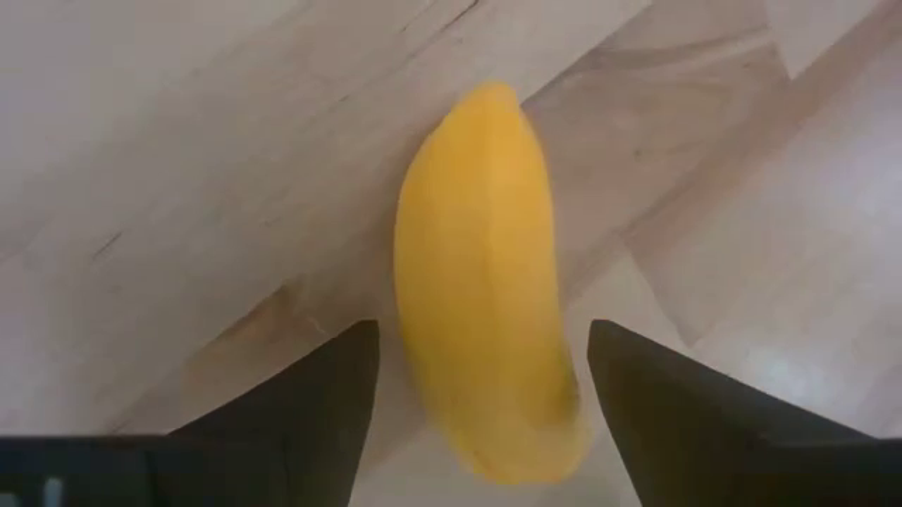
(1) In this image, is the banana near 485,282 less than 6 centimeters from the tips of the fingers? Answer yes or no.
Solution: Yes
